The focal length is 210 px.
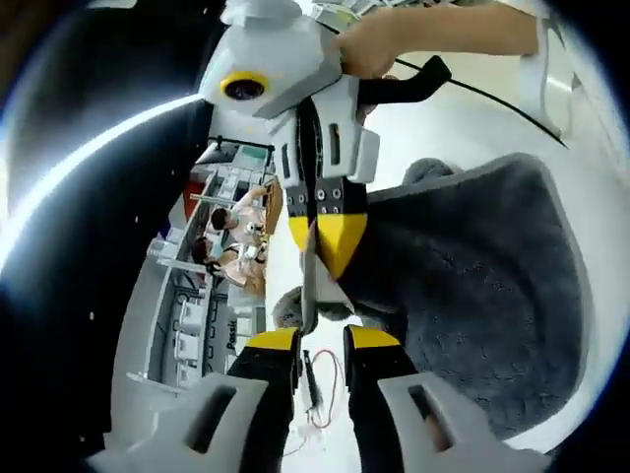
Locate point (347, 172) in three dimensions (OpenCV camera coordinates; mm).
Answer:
(16, -37, 115)

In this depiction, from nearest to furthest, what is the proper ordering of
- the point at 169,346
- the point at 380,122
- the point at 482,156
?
the point at 482,156
the point at 380,122
the point at 169,346

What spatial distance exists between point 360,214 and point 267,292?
1.266 meters

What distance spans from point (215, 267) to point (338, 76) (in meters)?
1.718

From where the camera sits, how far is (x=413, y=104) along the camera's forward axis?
26.1cm

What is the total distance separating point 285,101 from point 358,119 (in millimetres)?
47

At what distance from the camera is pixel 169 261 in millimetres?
2065

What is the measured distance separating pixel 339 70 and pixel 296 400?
711 millimetres

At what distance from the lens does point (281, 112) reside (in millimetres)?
129

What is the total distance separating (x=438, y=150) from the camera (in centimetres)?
22.0

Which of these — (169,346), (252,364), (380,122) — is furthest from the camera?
(169,346)

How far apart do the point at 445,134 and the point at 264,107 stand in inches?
8.77

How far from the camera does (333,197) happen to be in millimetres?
124

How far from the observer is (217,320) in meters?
2.389

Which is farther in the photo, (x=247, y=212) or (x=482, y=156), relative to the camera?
(x=247, y=212)

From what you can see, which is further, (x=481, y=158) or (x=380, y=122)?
(x=380, y=122)

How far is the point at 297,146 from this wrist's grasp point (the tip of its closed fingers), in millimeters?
117

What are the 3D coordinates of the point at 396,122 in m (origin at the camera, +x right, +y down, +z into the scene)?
(0.133, -0.197, 0.304)

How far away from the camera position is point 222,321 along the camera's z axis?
2.418 meters

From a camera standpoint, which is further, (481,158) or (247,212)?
(247,212)

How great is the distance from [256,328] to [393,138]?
2297 mm

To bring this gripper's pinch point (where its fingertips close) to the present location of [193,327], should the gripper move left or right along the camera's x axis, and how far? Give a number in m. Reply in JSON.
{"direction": "left", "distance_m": 1.319}

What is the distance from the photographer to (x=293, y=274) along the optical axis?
2.458 feet

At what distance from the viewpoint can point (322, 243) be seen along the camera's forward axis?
13.6 cm

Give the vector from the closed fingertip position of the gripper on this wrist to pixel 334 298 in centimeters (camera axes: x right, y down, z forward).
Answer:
(1.3, -0.6, 2.5)

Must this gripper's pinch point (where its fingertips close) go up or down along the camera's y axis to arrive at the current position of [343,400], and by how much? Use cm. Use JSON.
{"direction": "down", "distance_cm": 25.7}

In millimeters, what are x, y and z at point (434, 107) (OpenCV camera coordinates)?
(163, -182, 219)
